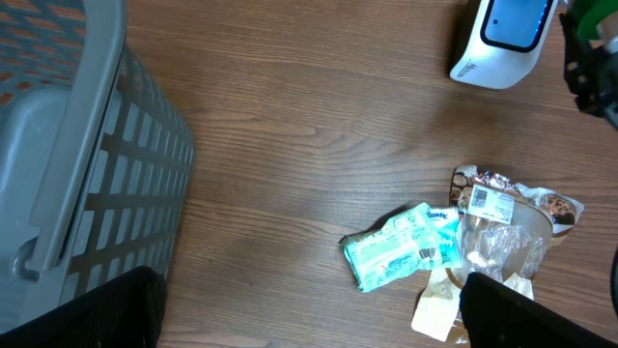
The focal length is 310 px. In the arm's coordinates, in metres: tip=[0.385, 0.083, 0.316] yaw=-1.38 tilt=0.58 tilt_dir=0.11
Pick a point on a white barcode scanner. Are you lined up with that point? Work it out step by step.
White barcode scanner: pixel (503, 28)
Where the gripper would land: (297, 229)
Gap right in the picture ≈ 0.245 m
Gap up in the picture ≈ 0.243 m
Picture right, in the arm's axes = (cos(yaw), sin(yaw)) = (cos(-1.38), sin(-1.38)) = (0.190, -0.982)
Picture up, in the arm's axes = (-sin(yaw), cos(yaw)) = (0.982, 0.190)
Move = gap right × picture right + gap up × picture up = 0.245 × (0.190, -0.982) + 0.243 × (0.982, 0.190) = (0.285, -0.194) m
Goal = tip + move = (0.385, 0.083) + (0.285, -0.194) = (0.670, -0.111) m
Distance to move = √(0.285² + (-0.194)²) = 0.345 m
Lined up (within 0.02 m)? 0.345 ≥ 0.02, so no
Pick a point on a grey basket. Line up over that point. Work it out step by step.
Grey basket: pixel (98, 139)
Where the gripper would land: (297, 229)
Gap right in the picture ≈ -0.103 m
Gap up in the picture ≈ 0.058 m
Picture right, in the arm's axes = (cos(yaw), sin(yaw)) = (cos(-1.38), sin(-1.38)) = (0.190, -0.982)
Picture up, in the arm's axes = (-sin(yaw), cos(yaw)) = (0.982, 0.190)
Move = gap right × picture right + gap up × picture up = -0.103 × (0.190, -0.982) + 0.058 × (0.982, 0.190) = (0.037, 0.112) m
Goal = tip + move = (0.385, 0.083) + (0.037, 0.112) = (0.422, 0.195) m
Distance to move = √(0.037² + 0.112²) = 0.118 m
Lined up already (within 0.02 m)? 0.118 ≥ 0.02, so no
